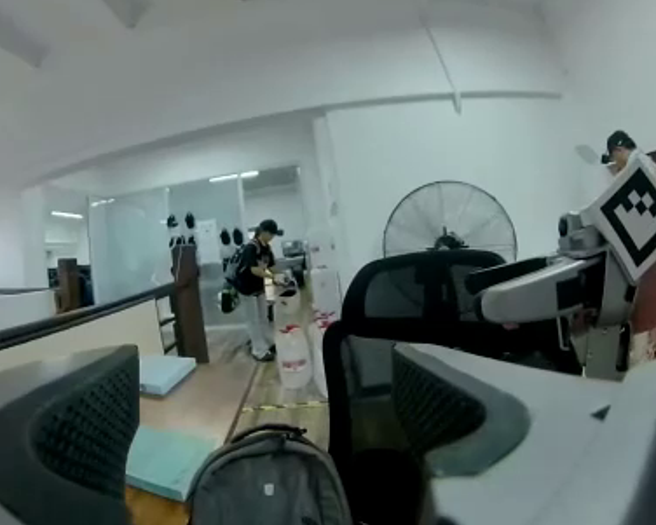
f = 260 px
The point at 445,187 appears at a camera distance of 59 inches.
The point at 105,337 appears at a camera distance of 33 inches.
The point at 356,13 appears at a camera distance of 65 inches.
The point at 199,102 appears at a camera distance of 65 inches.
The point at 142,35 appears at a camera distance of 59 inches.
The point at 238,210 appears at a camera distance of 145 inches.
